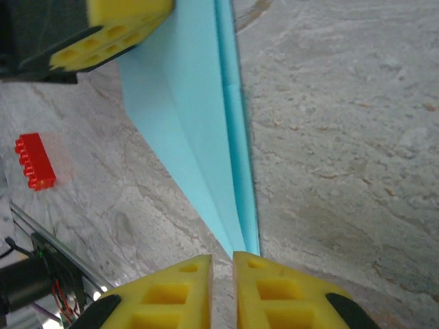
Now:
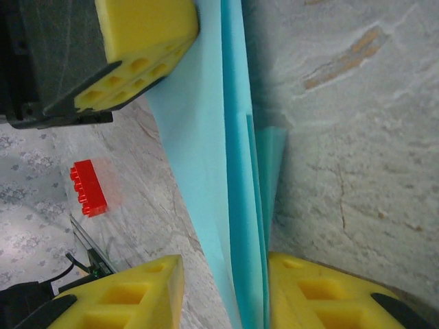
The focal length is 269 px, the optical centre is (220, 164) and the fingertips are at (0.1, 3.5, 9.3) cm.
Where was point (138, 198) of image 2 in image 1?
[90, 161]
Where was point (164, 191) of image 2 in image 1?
[115, 147]
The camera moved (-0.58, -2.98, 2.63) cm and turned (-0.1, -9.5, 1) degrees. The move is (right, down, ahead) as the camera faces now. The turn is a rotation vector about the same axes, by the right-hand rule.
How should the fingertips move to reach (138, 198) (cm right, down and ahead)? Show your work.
Match in image 1: (90, 161)
Lens distortion: small
Corrected for the turn = (90, 161) rotated by (0.1, 9.5, -1) degrees = (141, 162)
Parallax in y = 162 - 198 = -36 px
Pixels from centre = 162 - 164 = -2 px
Depth = (focal length * move down - pixels from centre * move ahead) / parallax = (269 * (-2.98) - (-2) * 2.63) / (-36) = (-801.62 - (-5.26)) / (-36) = -796.36 / (-36) = 22.1 cm
Right of the camera = (x - centre x) * depth / focal length = (138 - 220) * 22.1 / 269 = -6.7 cm
Down from the camera = (y - centre y) * depth / focal length = (198 - 164) * 22.1 / 269 = 2.8 cm
Offset = (right, down, depth) - fingertips = (-6.7, 2.8, 22.1) - (0.1, 3.5, 9.3) = (-6.8, -0.7, 12.8) cm
Is that point where the fingertips would close? no
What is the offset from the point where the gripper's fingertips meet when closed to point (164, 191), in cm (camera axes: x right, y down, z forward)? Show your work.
Match in image 1: (115, 147)
Lens distortion: small
Corrected for the turn = (115, 147) rotated by (0.1, 9.5, -1) degrees = (163, 149)
Parallax in y = 149 - 191 = -42 px
Pixels from centre = 149 - 164 = -15 px
Depth = (focal length * move down - pixels from centre * move ahead) / parallax = (269 * (-2.98) - (-15) * 2.63) / (-42) = (-801.62 - (-39.45)) / (-42) = -762.17 / (-42) = 18.1 cm
Right of the camera = (x - centre x) * depth / focal length = (164 - 220) * 18.1 / 269 = -3.8 cm
Down from the camera = (y - centre y) * depth / focal length = (191 - 164) * 18.1 / 269 = 1.8 cm
Offset = (right, down, depth) - fingertips = (-3.8, 1.8, 18.1) - (0.1, 3.5, 9.3) = (-3.9, -1.7, 8.8) cm
Is that point where the fingertips would close? no
